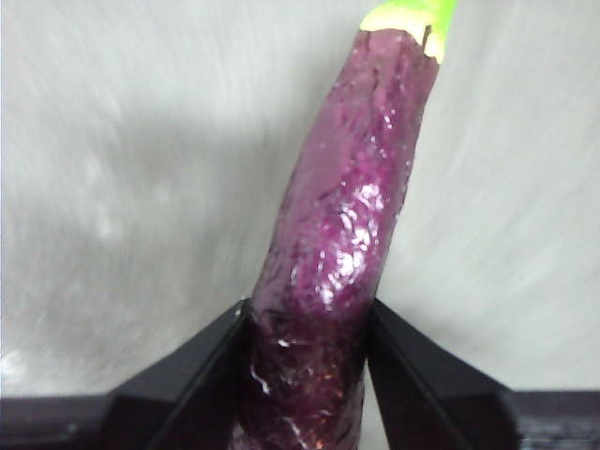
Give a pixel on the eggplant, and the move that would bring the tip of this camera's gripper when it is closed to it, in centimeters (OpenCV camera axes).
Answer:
(342, 244), offset (0.8, -2.3, -3.3)

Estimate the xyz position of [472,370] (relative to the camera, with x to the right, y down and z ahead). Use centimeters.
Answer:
(3.1, 2.7, 8.0)

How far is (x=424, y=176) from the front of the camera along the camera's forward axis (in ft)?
0.575

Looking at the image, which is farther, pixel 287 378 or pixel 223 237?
pixel 223 237

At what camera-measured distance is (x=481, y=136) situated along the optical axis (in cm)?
17.1

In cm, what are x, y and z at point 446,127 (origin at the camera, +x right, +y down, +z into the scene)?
(5.7, -4.0, 17.4)

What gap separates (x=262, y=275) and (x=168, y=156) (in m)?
0.123

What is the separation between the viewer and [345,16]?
189 millimetres

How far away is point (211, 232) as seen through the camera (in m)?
0.198

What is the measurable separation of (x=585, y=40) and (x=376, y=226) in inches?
5.06

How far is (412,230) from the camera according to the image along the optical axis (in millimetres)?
175

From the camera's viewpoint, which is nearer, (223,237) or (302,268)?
(302,268)

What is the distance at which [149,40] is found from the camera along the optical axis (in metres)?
0.215

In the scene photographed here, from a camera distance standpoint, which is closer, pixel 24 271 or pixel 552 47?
pixel 552 47

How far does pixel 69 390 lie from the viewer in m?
0.208

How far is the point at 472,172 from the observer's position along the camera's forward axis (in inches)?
6.72

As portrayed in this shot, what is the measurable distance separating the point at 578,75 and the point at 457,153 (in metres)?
0.052

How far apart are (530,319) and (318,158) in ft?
0.362
